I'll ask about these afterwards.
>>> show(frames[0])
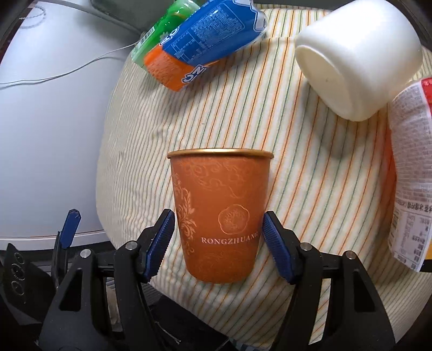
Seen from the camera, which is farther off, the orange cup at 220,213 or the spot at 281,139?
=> The spot at 281,139.
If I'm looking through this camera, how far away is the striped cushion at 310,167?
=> ~10.7 centimetres.
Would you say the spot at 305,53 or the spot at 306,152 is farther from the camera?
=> The spot at 306,152.
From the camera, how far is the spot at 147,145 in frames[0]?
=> ~20.7 centimetres.
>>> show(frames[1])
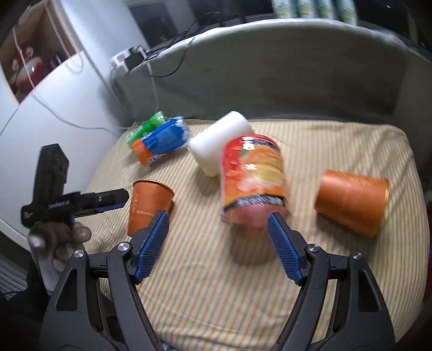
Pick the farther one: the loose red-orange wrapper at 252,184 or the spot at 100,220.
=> The spot at 100,220.
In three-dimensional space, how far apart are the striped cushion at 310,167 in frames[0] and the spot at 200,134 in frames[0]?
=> ~10.6 centimetres.
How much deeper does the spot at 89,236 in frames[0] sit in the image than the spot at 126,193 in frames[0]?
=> ~13.3 centimetres.
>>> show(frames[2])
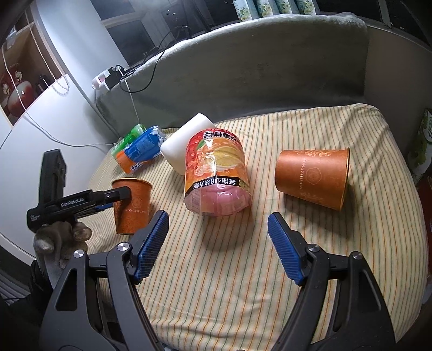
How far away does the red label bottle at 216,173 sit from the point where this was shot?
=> ~17.4 centimetres.
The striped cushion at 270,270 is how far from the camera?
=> ~15.5 centimetres.
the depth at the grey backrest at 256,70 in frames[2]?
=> ~30.9 centimetres.
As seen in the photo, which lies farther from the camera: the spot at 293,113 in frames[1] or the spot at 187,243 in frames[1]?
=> The spot at 293,113 in frames[1].
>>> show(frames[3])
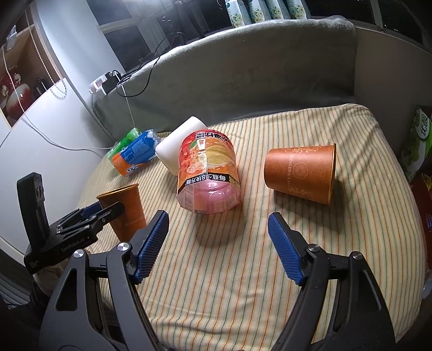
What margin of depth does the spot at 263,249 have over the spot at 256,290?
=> ~3.0 centimetres.
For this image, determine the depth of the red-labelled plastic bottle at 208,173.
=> ~18.0 centimetres.
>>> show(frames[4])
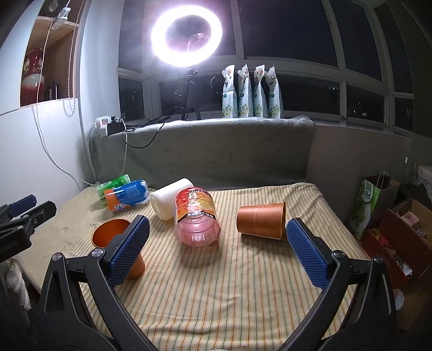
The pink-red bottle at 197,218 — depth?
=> ~25.7 centimetres.
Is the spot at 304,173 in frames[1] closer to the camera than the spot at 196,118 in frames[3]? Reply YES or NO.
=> YES.
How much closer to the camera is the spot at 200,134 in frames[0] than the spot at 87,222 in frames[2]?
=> 18.3 centimetres.
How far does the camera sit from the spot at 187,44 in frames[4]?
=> ~49.2 centimetres.
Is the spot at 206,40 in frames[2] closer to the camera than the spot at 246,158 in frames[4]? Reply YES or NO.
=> YES.
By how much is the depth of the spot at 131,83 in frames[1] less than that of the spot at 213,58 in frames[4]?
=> 62.3 centimetres.
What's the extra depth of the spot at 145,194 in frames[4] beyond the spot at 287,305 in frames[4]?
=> ~26.3 centimetres.
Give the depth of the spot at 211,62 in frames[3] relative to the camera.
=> ~32.3 centimetres.
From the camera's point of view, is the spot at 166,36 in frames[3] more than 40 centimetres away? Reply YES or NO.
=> YES.
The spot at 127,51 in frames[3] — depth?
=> ~73.8 centimetres.
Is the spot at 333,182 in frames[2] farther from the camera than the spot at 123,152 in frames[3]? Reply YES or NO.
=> NO.
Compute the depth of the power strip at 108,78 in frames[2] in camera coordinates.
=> ~39.8 centimetres.
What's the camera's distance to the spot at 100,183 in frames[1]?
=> ~40.8 centimetres.
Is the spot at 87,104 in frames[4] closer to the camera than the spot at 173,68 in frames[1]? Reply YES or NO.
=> NO.
